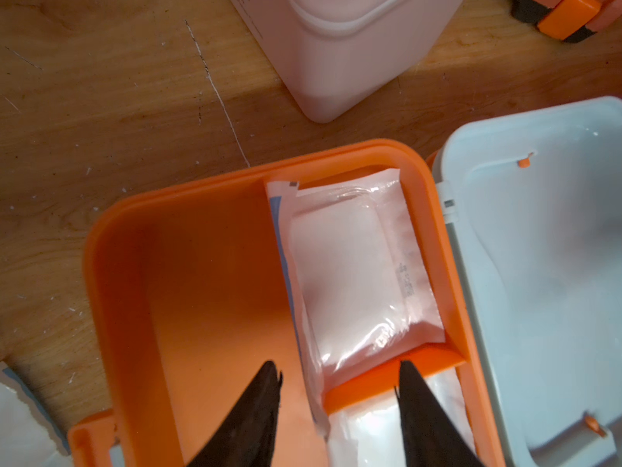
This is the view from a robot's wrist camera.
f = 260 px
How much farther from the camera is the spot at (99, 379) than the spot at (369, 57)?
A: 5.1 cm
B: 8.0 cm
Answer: B
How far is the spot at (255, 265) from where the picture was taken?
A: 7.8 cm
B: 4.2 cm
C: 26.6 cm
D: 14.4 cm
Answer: D
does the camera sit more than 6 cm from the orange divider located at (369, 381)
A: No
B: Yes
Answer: B
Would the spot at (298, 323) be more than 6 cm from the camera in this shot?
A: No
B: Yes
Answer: B
